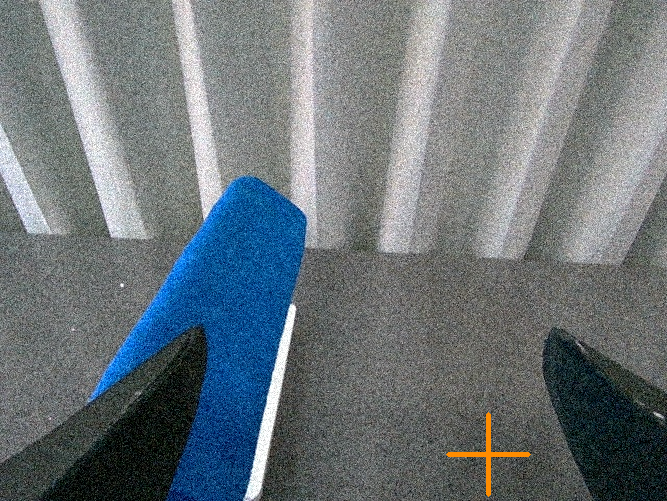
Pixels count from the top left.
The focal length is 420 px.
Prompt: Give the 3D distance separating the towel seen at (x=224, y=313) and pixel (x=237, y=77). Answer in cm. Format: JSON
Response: {"value_cm": 37.2}

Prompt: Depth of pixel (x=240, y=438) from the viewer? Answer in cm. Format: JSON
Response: {"value_cm": 25.6}

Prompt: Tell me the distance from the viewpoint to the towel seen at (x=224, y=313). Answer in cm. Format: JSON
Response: {"value_cm": 31.0}

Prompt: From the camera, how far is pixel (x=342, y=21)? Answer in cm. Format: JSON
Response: {"value_cm": 49.9}

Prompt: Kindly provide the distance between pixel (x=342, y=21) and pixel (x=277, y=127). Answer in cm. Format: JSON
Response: {"value_cm": 17.2}

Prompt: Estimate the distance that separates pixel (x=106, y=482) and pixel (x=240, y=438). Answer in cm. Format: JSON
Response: {"value_cm": 20.8}

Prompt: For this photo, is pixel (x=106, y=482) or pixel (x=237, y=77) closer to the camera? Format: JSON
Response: {"value": "pixel (x=106, y=482)"}

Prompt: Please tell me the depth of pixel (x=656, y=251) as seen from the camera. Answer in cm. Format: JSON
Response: {"value_cm": 69.4}

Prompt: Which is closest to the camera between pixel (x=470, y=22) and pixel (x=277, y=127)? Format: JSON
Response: {"value": "pixel (x=470, y=22)"}

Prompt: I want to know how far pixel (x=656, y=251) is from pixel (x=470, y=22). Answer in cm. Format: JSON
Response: {"value_cm": 50.4}

